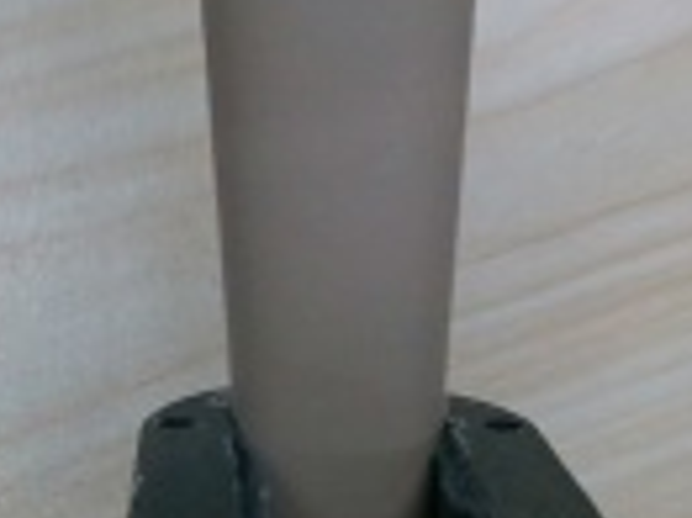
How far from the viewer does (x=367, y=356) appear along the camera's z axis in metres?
0.08

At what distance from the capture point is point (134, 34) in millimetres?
163

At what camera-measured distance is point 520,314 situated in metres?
0.17

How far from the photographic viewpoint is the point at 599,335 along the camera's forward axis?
168 millimetres

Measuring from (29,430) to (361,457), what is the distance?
0.245ft

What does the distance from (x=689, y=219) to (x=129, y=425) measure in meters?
0.09

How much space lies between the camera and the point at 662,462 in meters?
0.17

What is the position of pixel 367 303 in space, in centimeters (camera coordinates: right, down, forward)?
(0.1, 0.3, 8.2)

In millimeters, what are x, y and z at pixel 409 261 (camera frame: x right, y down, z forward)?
(4, 0, 81)

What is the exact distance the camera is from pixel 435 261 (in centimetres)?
8.3

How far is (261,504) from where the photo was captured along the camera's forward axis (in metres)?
0.09

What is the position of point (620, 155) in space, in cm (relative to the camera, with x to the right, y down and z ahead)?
(3.9, -1.4, 17.4)

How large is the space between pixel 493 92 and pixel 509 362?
0.04 metres

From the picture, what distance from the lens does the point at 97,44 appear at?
16.2cm

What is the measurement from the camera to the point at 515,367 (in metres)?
0.16
